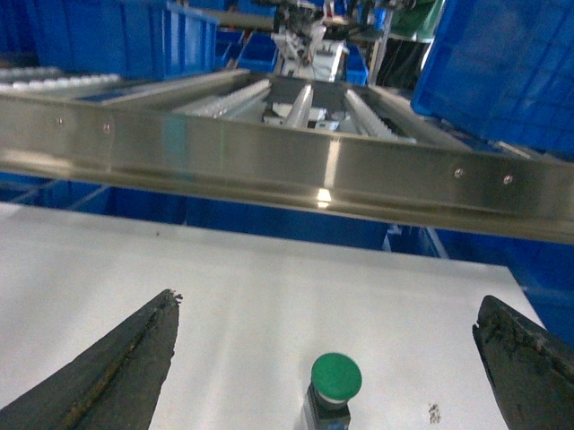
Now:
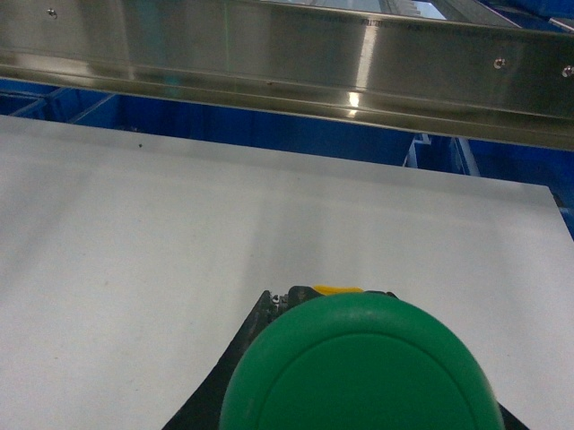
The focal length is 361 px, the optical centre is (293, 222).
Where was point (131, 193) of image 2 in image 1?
[152, 275]
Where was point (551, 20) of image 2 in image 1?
[489, 142]
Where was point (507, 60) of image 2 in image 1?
[464, 171]
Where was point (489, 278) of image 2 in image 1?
[472, 346]
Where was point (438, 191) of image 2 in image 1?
[419, 272]
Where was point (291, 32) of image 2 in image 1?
[301, 147]
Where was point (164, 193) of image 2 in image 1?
[183, 275]
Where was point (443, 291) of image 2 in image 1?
[435, 358]
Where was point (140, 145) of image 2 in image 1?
[157, 233]
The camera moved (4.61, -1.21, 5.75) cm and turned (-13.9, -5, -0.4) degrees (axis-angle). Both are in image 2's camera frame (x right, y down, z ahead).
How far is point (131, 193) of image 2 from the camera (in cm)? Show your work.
Match in image 1: (152, 275)
Lens distortion: small
With the camera's turn undone = (152, 275) rotated by (13.9, 5, 0.4) degrees = (188, 186)
Parallax in x = 188 - 131 = 57 px
Pixels from centre = 188 - 293 = -105 px
Depth = (focal length × move right - pixels from centre × move ahead) / parallax = (361 × 4.61 - (-105) × 5.75) / 57 = (1664.21 - (-603.75)) / 57 = 2267.96 / 57 = 39.8 cm
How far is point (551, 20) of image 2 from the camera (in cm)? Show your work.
Match in image 1: (489, 142)
Lens distortion: small
With the camera's turn undone = (489, 142) rotated by (13.9, 5, 0.4) degrees = (554, 37)
Parallax in y = 37 - 20 = 17 px
Pixels from centre = 37 - 222 = -185 px
Depth = (focal length × move down - pixels from centre × move ahead) / parallax = (361 × (-1.21) - (-185) × 5.75) / 17 = (-436.81 - (-1063.75)) / 17 = 626.94 / 17 = 36.9 cm
